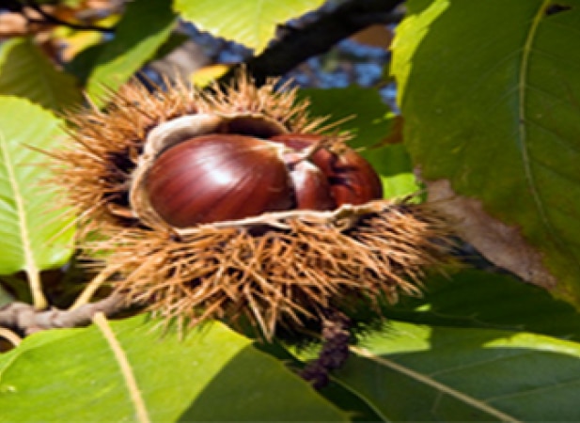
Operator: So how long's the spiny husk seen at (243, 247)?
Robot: It measures roughly 82 mm.
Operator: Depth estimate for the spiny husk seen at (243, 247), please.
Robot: Roughly 257 mm.
